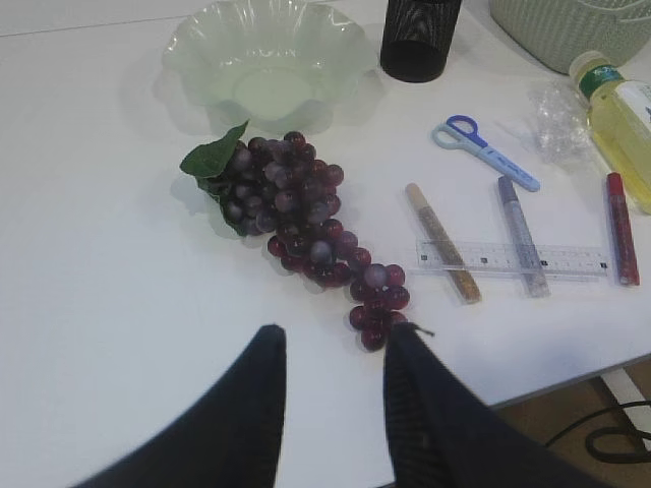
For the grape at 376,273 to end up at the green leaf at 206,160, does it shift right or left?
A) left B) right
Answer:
A)
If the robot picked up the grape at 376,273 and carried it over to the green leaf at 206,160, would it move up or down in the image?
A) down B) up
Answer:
B)
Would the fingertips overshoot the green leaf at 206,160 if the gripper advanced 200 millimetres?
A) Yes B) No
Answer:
B)
